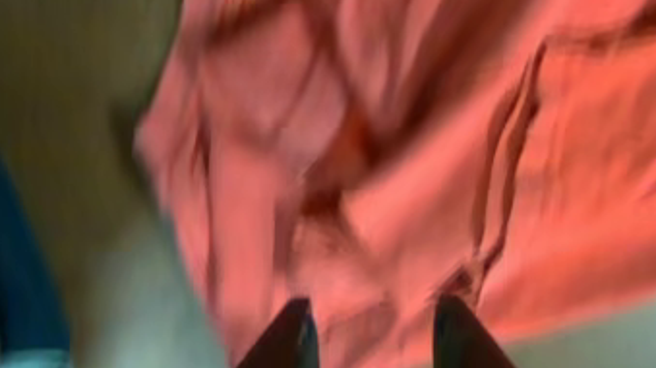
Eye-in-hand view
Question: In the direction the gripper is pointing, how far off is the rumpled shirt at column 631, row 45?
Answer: 15.0 cm

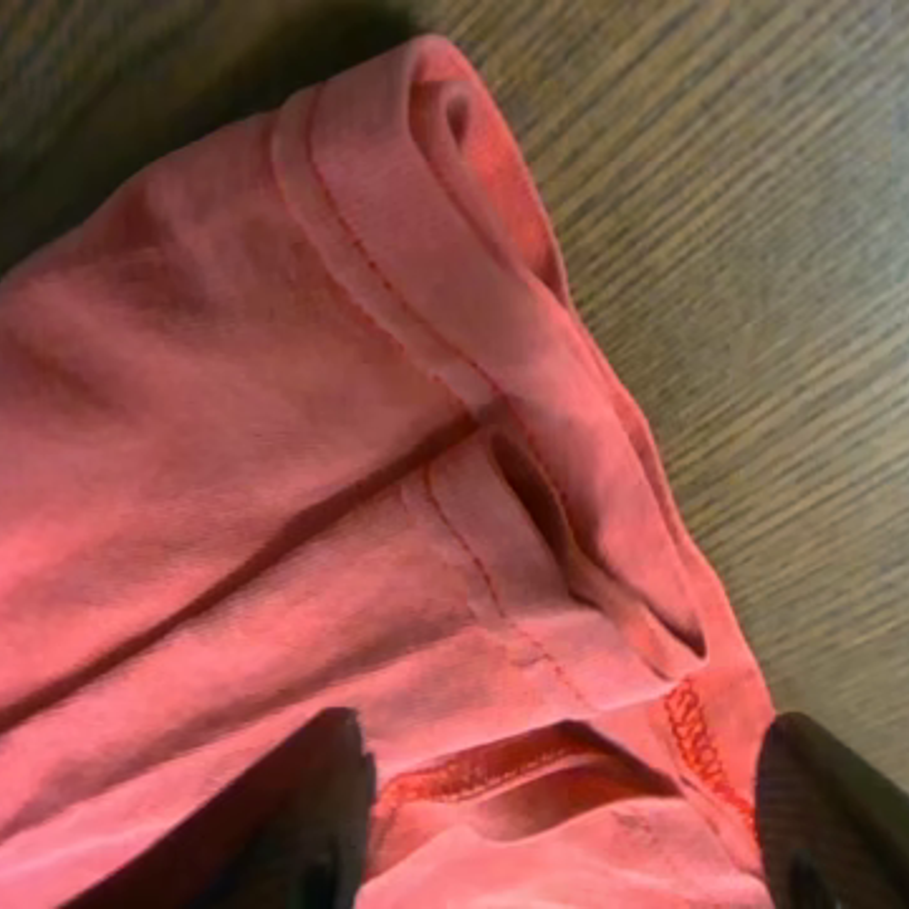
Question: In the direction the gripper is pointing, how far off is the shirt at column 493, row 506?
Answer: 3.3 cm

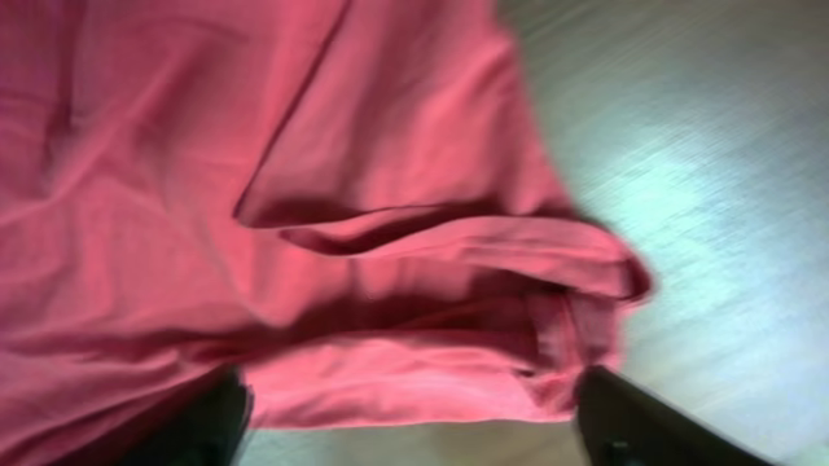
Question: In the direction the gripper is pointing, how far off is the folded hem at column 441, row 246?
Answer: 13.8 cm

